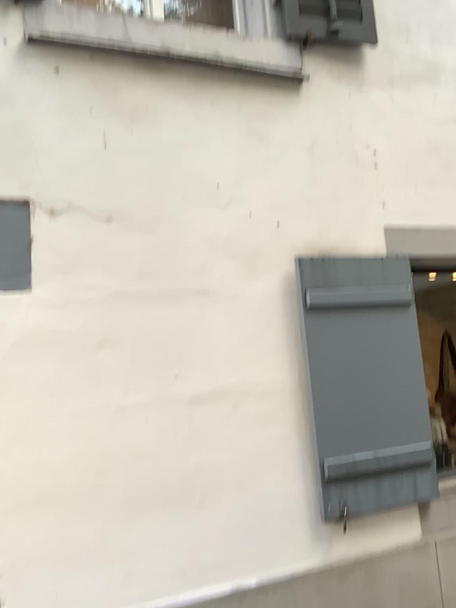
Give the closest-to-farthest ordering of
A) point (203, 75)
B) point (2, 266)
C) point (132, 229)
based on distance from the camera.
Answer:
point (2, 266)
point (132, 229)
point (203, 75)

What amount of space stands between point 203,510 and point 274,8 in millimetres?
2476

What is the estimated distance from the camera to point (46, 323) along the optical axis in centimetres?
287

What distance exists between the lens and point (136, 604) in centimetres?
285

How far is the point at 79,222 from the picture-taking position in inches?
118

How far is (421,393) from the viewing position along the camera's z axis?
11.9 ft

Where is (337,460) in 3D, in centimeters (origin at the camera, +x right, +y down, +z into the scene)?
(50, 72, 333)

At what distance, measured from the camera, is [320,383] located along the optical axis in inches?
132

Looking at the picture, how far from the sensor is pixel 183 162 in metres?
3.25

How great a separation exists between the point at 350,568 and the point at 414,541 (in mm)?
400

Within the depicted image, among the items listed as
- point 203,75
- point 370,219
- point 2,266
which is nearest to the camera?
point 2,266

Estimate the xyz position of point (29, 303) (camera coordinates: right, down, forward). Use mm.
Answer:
(-795, -4, 2852)

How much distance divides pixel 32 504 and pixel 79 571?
1.03ft

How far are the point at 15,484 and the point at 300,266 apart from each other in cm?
158

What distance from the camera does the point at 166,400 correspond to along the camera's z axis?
121 inches

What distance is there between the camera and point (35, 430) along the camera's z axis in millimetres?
2790

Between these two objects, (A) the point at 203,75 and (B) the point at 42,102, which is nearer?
(B) the point at 42,102

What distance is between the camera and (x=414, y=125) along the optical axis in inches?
156

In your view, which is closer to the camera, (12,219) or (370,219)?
(12,219)

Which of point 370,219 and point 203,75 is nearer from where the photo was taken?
point 203,75

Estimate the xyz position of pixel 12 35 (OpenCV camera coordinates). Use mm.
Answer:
(-902, -1125, 2930)

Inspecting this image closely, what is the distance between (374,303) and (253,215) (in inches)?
29.6

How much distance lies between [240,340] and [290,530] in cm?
87
